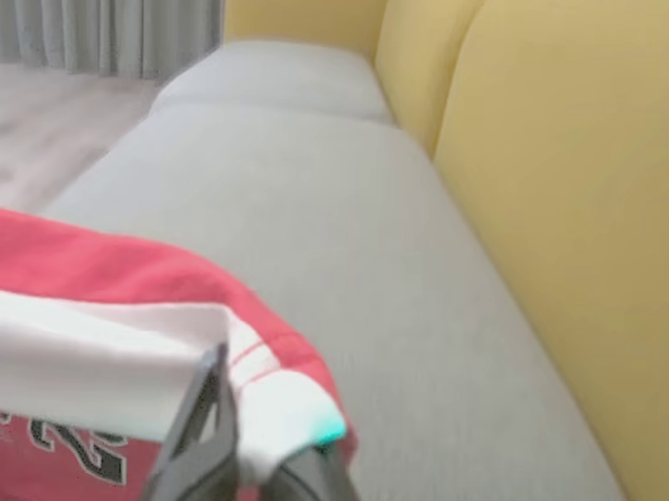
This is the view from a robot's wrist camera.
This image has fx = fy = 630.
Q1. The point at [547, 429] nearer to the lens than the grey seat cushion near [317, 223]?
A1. yes

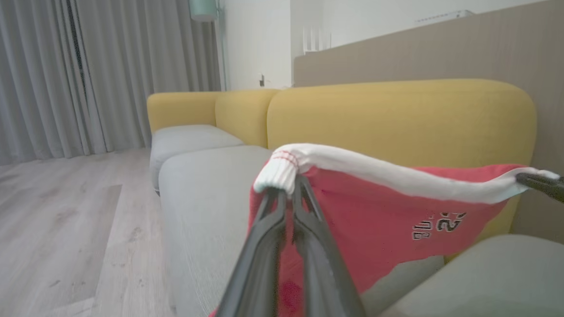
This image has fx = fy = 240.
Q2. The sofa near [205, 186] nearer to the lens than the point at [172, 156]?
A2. yes

